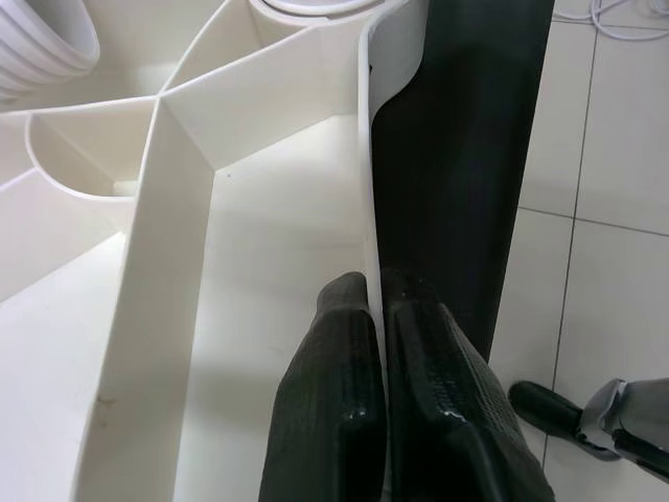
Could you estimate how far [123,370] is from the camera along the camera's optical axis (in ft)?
0.324

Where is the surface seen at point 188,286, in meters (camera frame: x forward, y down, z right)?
(0.134, 0.012, -0.047)

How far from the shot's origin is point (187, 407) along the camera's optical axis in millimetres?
120

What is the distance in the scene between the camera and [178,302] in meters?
0.128

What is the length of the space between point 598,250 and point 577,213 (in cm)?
7.9

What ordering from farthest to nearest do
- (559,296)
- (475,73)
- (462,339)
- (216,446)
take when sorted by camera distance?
(559,296) → (475,73) → (216,446) → (462,339)

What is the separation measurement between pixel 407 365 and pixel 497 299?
6.8 centimetres

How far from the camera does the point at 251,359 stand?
12.3cm

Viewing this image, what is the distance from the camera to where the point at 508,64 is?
15.6 centimetres

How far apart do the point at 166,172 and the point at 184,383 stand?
0.208 ft

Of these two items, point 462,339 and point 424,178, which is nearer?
point 462,339

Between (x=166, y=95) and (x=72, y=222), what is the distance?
5.1cm

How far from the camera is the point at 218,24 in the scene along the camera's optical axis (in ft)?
0.496

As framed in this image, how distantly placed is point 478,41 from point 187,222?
0.122 m

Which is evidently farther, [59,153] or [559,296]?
[559,296]

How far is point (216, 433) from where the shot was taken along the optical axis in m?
0.115

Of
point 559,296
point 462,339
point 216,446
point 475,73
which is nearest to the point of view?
point 462,339

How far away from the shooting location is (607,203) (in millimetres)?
841

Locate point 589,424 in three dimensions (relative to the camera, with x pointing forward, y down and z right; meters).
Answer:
(0.550, 0.222, 0.311)

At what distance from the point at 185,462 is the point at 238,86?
0.108 m

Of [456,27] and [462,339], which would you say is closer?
[462,339]

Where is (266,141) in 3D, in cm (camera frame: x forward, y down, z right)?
(15.4, -3.7, -2.6)

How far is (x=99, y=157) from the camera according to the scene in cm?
14.8
